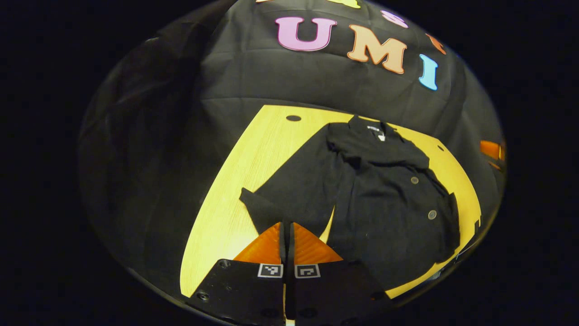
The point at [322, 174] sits 24.8 centimeters from the camera.
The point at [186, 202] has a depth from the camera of 48.8 centimeters.
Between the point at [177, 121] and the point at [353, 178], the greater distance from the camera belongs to the point at [177, 121].
